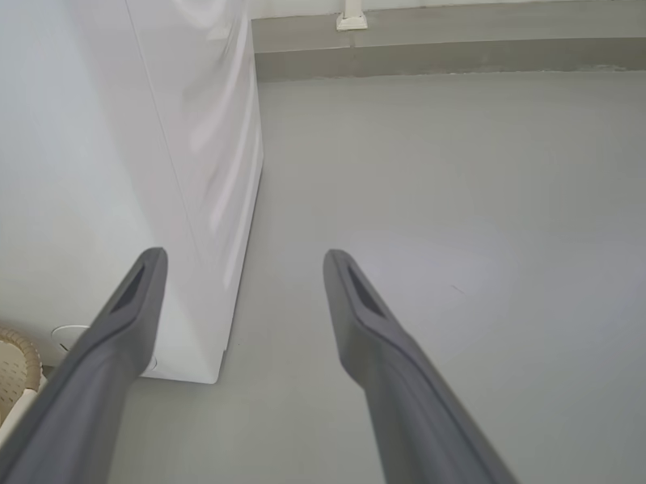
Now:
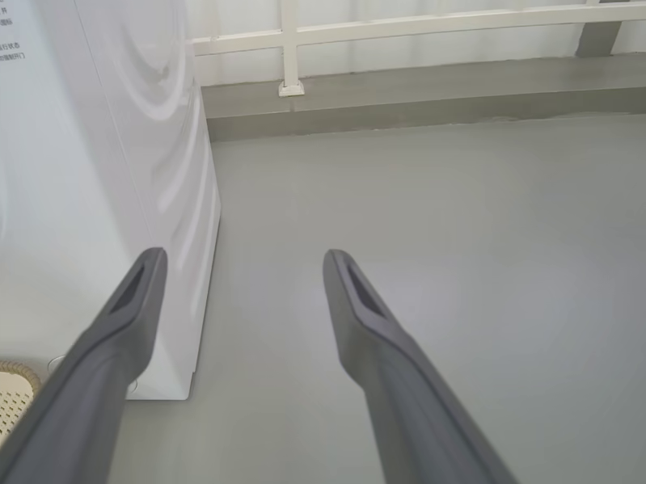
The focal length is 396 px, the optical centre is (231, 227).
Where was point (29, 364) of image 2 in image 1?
[25, 332]
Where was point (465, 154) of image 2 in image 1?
[560, 109]
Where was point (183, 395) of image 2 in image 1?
[211, 378]
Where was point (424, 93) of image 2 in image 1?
[513, 32]
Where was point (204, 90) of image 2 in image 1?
[251, 19]
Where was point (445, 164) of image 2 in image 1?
[535, 119]
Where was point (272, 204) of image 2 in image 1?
[322, 157]
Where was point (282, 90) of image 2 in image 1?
[341, 22]
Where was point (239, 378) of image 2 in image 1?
[277, 362]
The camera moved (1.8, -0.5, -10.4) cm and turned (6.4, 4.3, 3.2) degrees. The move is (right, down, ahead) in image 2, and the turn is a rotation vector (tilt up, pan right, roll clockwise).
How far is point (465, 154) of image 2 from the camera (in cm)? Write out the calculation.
Same point in image 1: (560, 109)
Lens distortion: too large to triangulate
Depth ≈ 88.6 cm
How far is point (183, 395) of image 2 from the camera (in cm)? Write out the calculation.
Same point in image 1: (211, 378)
Lens distortion: small
Without the rotation = (211, 378) rotated by (-6.4, -4.3, -3.2) degrees = (189, 434)
Parallax in y = 434 − 395 = 39 px
Pixels from centre = 434 − 227 = 207 px
Depth = (focal length × move down − pixels from centre × move ahead) ÷ parallax = (396 × (-0.5) − 207 × (-10.4)) ÷ 39 = (-198 − (-2152.8)) ÷ 39 = 1954.8 ÷ 39 = 50.1 cm
